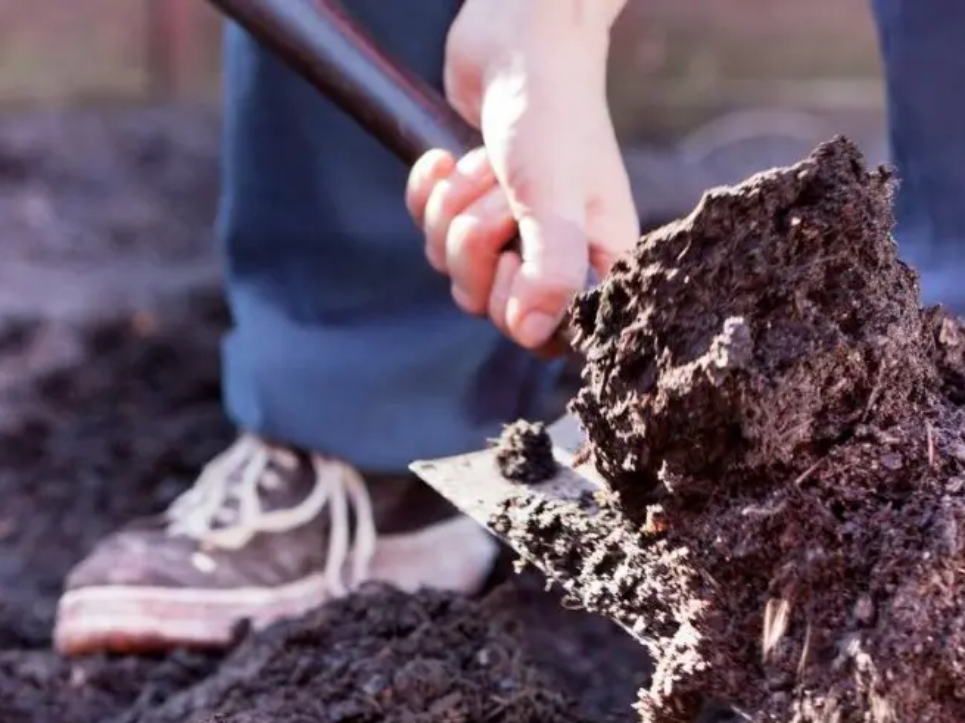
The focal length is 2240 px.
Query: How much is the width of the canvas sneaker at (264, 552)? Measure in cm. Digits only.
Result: 9.7
